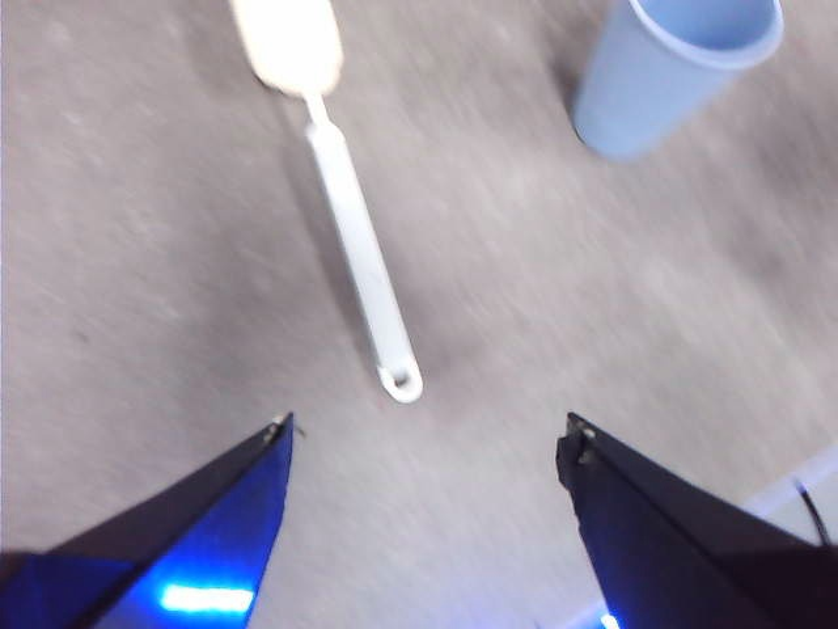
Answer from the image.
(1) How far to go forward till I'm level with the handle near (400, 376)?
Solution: Measured along the approach axis, the fingertips are short of the handle near (400, 376) by 17.1cm.
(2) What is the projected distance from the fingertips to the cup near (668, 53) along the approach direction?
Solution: Only counting the approach direction, the cup near (668, 53) is forward of the fingertip plane by 21.0cm.
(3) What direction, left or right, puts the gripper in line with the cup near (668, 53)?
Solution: To grasp the cup near (668, 53), the jaws have to slide right.
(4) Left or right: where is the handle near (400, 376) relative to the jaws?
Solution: Compared with the jaws, the handle near (400, 376) is off to the left.
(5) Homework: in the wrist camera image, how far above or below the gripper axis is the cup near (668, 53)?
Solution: In the tool frame, the up-or-down offset from the tool line to the cup near (668, 53) is 9.0cm up.
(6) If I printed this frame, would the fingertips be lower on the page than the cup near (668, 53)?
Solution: Yes.
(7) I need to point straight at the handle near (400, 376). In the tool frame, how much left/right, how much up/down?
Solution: Aligning the claw with the handle near (400, 376) in the gripper frame takes 1.5cm left and 7.0cm down.
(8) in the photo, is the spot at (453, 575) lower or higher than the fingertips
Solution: The spot at (453, 575) is lower in the photo.
